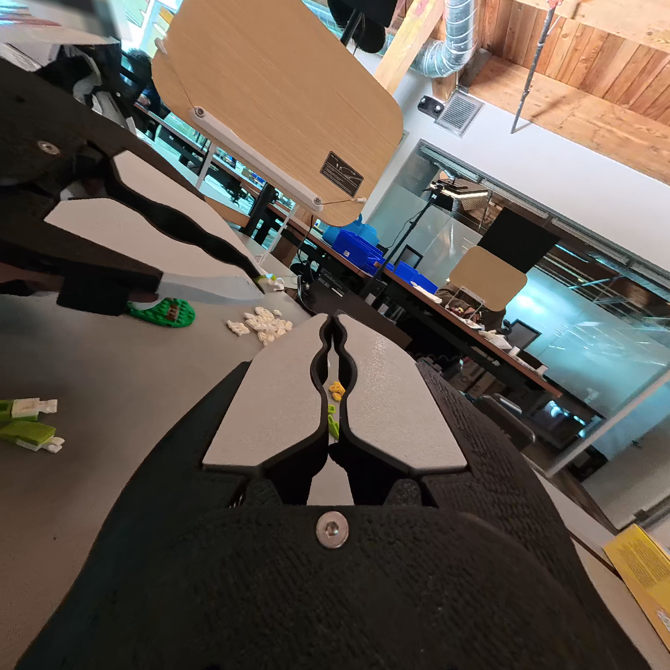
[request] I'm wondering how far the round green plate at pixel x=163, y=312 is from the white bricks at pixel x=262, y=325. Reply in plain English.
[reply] The estimated distance from the round green plate at pixel x=163, y=312 to the white bricks at pixel x=262, y=325 is 11.0 centimeters.
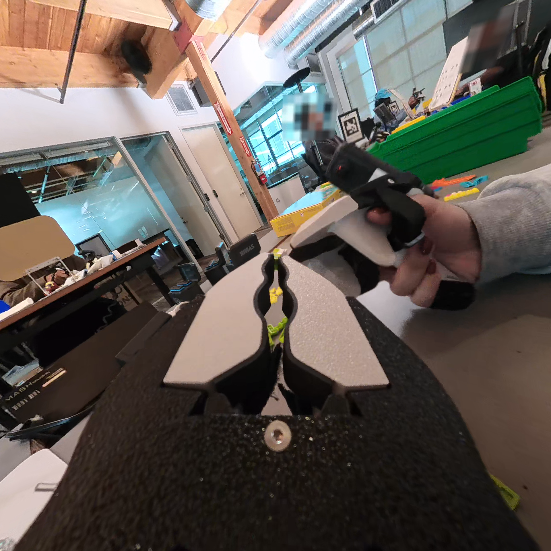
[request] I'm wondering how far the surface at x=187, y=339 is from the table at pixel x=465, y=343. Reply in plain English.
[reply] The estimated distance from the surface at x=187, y=339 to the table at pixel x=465, y=343 is 20.4 centimeters.
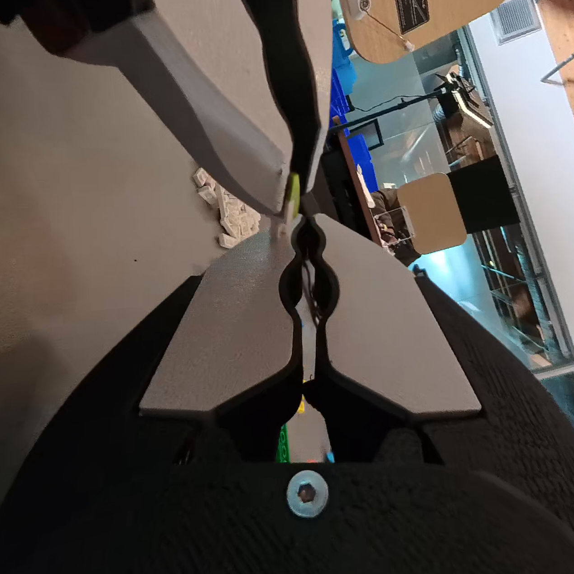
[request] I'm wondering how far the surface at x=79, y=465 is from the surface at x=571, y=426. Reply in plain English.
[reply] The estimated distance from the surface at x=79, y=465 to the surface at x=571, y=426 is 8.1 centimeters.
